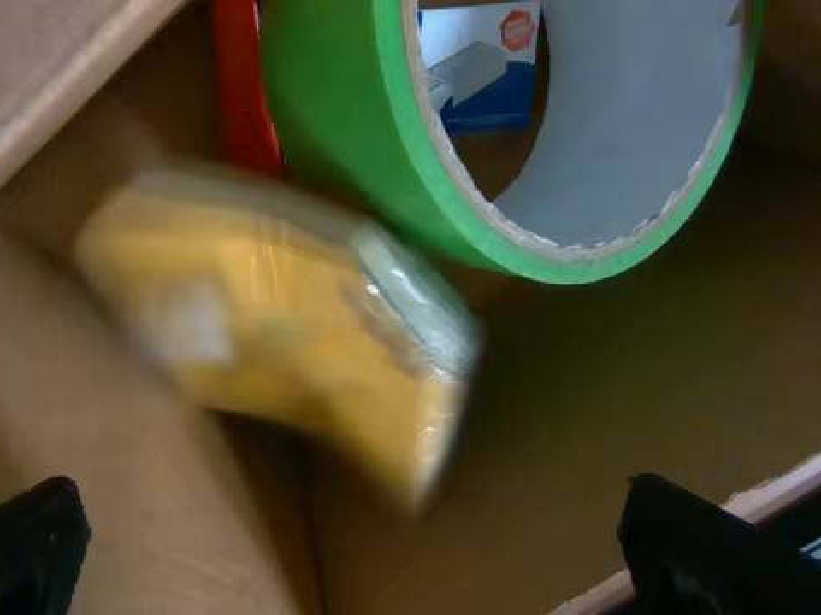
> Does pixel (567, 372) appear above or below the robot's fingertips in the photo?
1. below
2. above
2
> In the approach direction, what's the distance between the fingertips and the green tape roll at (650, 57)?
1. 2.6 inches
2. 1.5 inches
1
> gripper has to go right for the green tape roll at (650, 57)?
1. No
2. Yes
2
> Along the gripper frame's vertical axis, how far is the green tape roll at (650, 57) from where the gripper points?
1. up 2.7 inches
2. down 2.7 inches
1
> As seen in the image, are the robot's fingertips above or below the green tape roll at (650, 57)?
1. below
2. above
1
